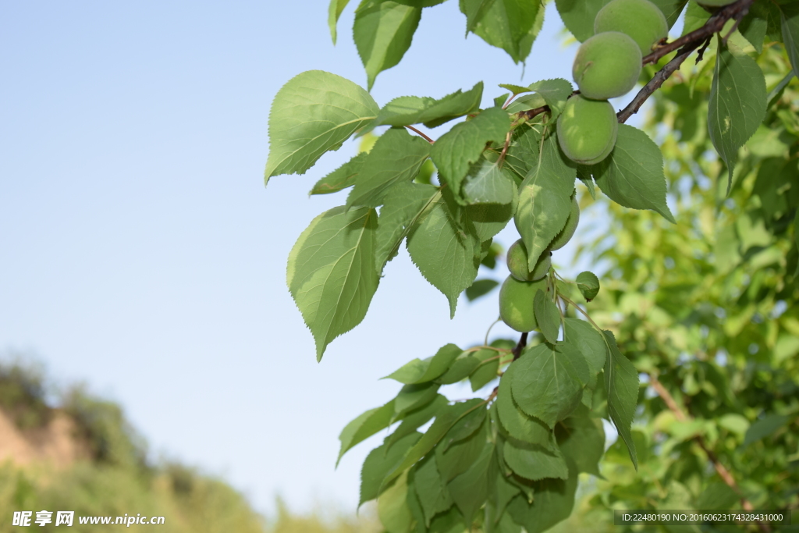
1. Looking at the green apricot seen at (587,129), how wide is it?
3.2cm.
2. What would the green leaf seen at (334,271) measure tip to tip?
8.6cm.
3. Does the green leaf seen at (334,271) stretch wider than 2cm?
Yes.
